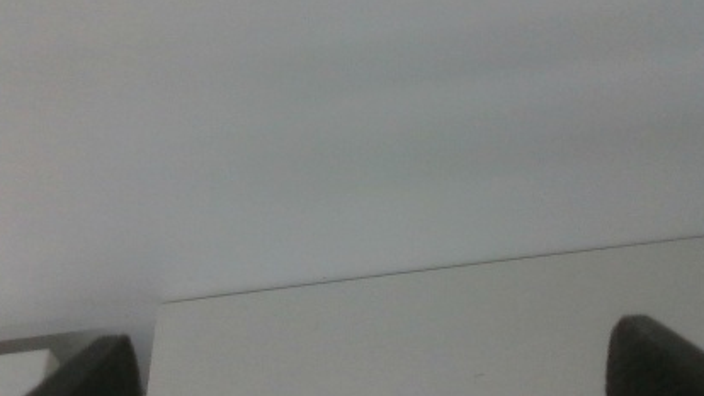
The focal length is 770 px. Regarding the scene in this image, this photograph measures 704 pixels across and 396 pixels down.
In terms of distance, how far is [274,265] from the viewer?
0.706 metres

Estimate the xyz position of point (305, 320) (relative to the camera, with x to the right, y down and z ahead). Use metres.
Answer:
(-0.045, 0.117, 0.735)

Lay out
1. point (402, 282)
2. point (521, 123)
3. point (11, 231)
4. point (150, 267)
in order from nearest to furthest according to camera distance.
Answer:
1. point (521, 123)
2. point (11, 231)
3. point (150, 267)
4. point (402, 282)

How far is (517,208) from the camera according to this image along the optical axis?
662 mm

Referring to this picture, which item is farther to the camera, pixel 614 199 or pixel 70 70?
pixel 614 199

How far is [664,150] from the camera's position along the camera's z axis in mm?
619

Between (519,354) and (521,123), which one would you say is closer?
(521,123)

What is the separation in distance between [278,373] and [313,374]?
0.034 m

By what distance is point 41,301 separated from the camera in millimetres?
729

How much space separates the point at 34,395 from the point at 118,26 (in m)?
0.451

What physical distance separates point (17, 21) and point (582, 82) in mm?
391

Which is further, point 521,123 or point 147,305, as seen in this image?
point 147,305

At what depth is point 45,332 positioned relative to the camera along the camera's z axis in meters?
0.765

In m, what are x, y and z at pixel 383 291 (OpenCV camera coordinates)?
(0.030, 0.090, 0.742)

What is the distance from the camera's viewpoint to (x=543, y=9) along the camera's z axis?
516mm

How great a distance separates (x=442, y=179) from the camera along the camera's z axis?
63.1 cm

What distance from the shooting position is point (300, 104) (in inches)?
22.30

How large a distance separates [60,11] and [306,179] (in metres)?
0.222

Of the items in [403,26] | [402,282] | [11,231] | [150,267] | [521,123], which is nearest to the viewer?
[403,26]

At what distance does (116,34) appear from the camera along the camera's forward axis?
0.515 meters

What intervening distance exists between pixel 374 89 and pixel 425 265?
0.221 meters

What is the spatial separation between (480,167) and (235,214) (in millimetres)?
209

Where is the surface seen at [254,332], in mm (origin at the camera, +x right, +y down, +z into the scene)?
(-93, 128, 736)
